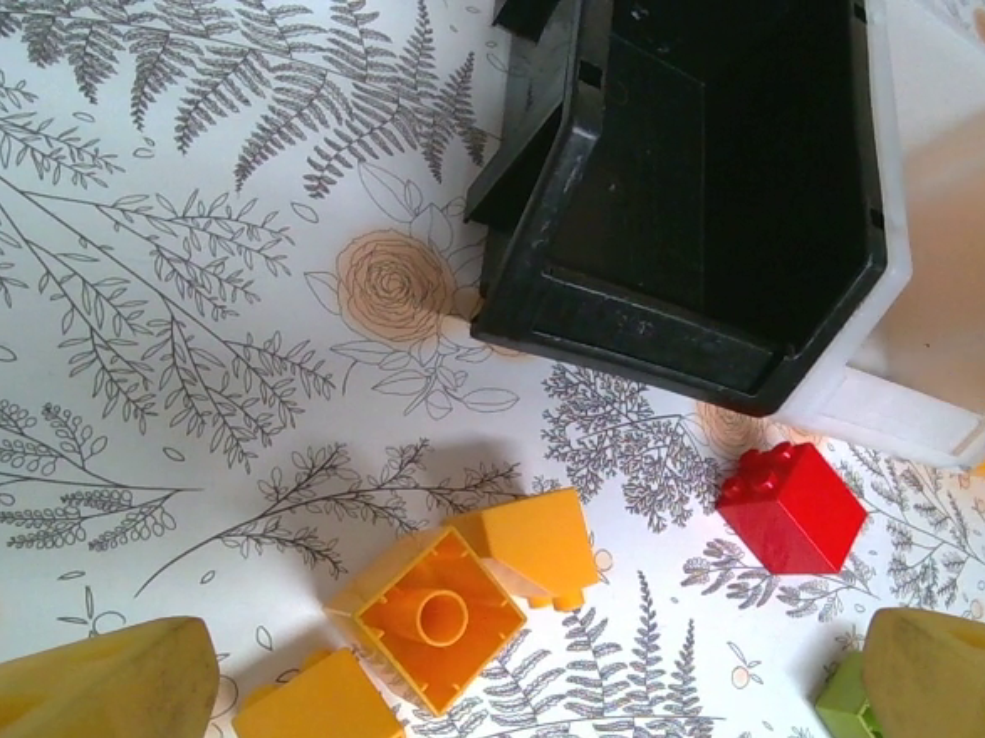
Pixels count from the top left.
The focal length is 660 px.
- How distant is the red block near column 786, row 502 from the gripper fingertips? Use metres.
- roughly 0.165 m
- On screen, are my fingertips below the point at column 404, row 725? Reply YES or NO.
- NO
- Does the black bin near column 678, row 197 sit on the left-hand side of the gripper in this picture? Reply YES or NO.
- NO
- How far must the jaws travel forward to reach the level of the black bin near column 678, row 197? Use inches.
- roughly 8.8 in
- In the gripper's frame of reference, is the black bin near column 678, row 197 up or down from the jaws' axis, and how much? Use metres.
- up: 0.029 m
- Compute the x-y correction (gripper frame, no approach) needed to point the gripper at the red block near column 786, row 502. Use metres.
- right: 0.090 m, down: 0.061 m
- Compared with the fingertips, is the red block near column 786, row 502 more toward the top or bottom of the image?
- top
